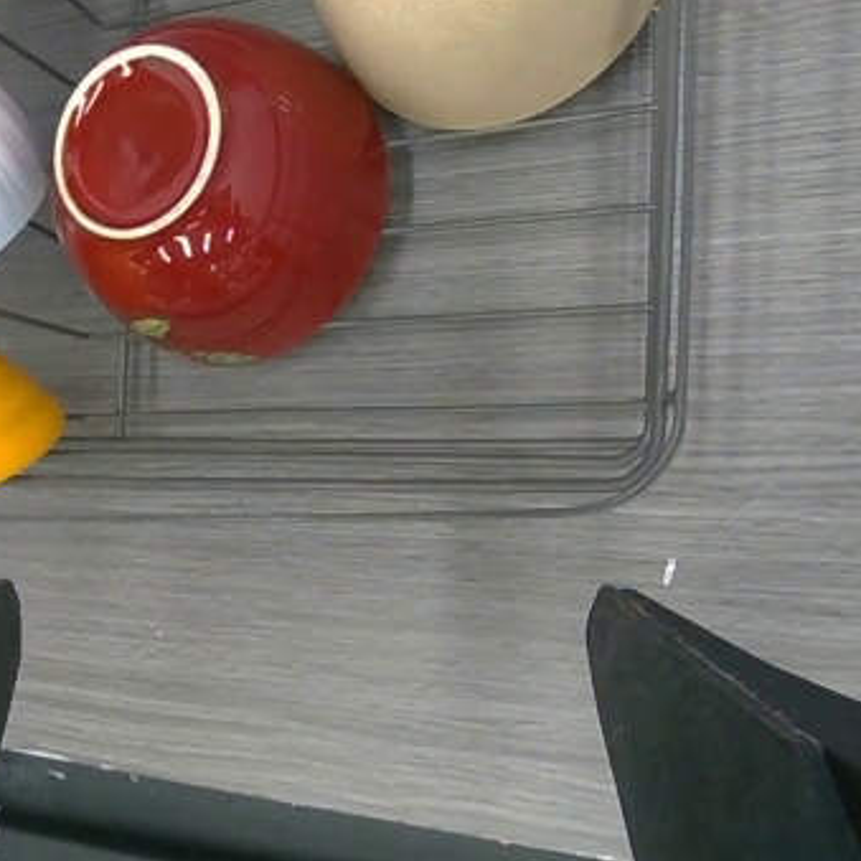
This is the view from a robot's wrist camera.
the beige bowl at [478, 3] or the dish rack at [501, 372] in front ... The beige bowl
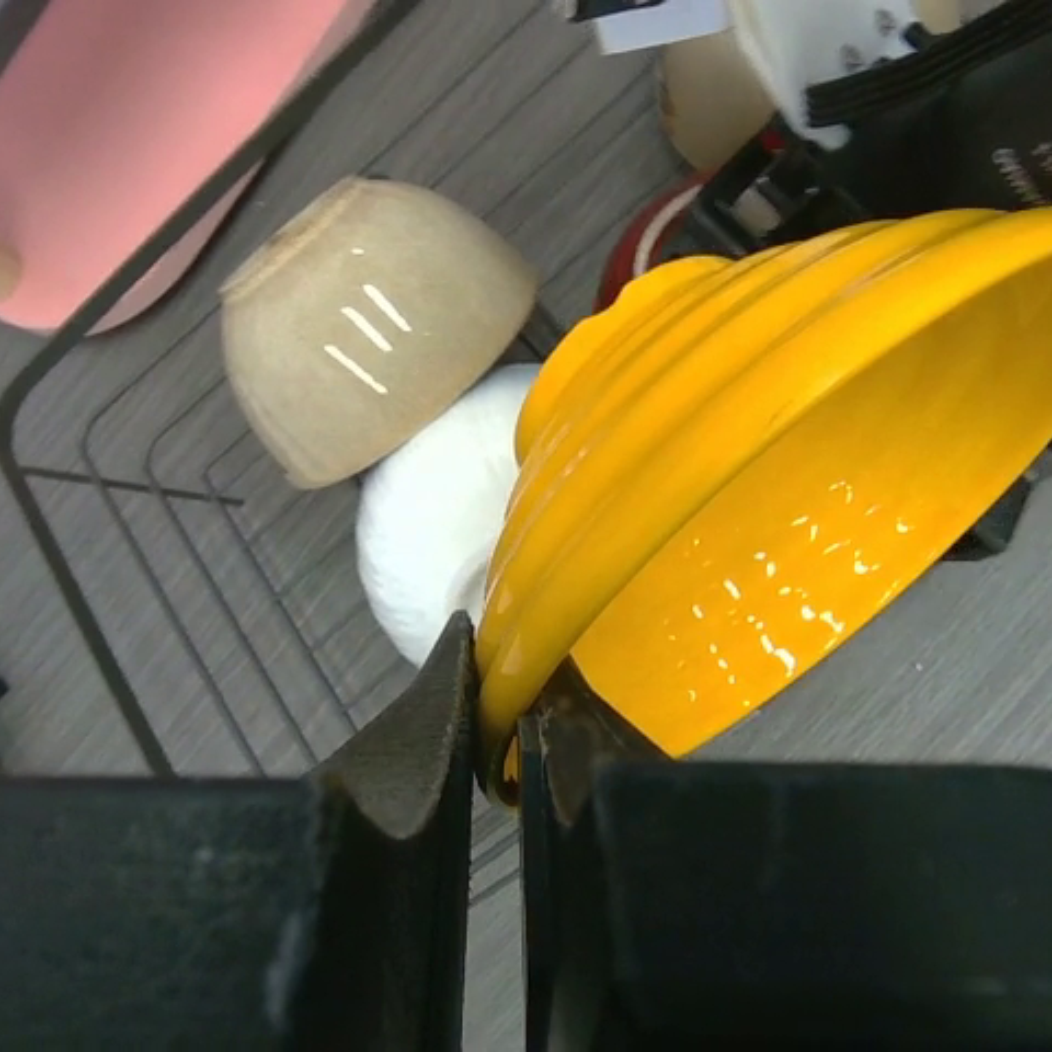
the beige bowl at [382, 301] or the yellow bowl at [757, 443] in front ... The yellow bowl
